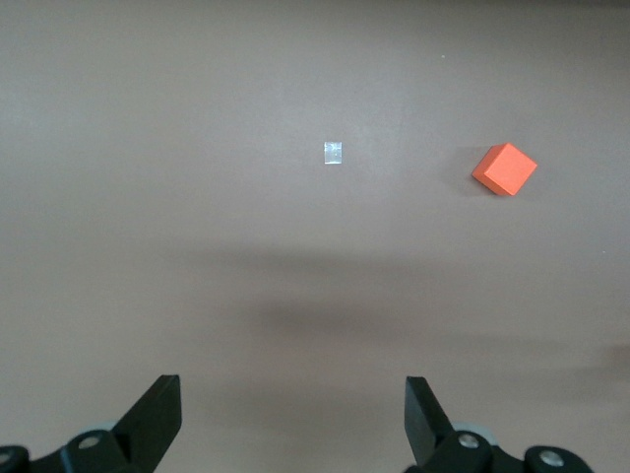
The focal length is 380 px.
Horizontal and vertical move so the jaws point at the orange-red cube located at (504, 169)? -> 24.8 cm to the right, 12.4 cm up
What is the projected distance from the fingertips to the orange-red cube located at (504, 169) along the approach direction? -> 33.3 cm
